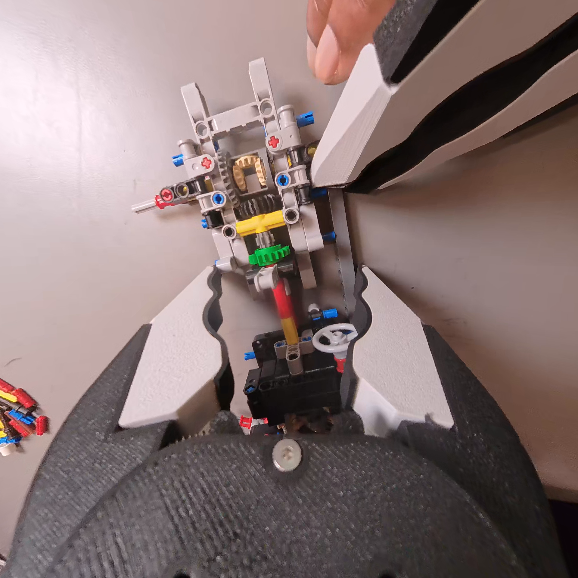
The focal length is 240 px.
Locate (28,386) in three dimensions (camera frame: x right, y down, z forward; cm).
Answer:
(-18.8, 7.0, 17.5)

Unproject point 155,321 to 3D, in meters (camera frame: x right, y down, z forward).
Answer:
(-0.050, 0.012, 0.090)

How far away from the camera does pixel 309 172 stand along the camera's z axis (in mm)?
120

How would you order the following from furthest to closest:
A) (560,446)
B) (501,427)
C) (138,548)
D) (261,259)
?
(560,446)
(261,259)
(501,427)
(138,548)

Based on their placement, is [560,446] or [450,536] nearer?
[450,536]

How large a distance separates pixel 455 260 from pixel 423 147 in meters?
0.087

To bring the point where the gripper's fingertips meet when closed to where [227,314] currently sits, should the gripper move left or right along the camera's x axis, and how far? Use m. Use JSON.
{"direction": "left", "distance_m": 0.041}

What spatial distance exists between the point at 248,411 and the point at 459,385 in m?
0.153

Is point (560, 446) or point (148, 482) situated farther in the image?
point (560, 446)

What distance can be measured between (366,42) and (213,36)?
9.4 centimetres

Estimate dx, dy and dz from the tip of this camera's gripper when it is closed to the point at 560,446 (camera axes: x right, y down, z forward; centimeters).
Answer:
(21.6, 13.9, 4.0)

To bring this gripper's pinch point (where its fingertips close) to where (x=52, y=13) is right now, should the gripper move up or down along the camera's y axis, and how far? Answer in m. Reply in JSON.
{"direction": "up", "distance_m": 0.119}

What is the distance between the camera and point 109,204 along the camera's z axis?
0.465 feet

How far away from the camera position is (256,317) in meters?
0.162

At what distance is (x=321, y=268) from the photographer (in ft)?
0.502

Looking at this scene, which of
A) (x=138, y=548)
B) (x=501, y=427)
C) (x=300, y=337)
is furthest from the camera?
(x=300, y=337)

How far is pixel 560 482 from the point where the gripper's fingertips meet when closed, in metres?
0.293

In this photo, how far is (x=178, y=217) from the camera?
14.4 cm

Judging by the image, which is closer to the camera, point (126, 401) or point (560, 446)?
point (126, 401)

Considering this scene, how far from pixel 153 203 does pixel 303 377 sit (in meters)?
0.124

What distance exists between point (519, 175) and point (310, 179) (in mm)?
123

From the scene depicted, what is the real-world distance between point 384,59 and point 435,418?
3.47 inches

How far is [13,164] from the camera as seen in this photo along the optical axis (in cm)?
13.5

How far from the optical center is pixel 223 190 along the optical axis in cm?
12.0

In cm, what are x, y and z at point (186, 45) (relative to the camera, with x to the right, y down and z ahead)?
(-5.1, -12.2, 12.1)

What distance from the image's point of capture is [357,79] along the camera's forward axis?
0.225 feet

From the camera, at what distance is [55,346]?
0.166 m
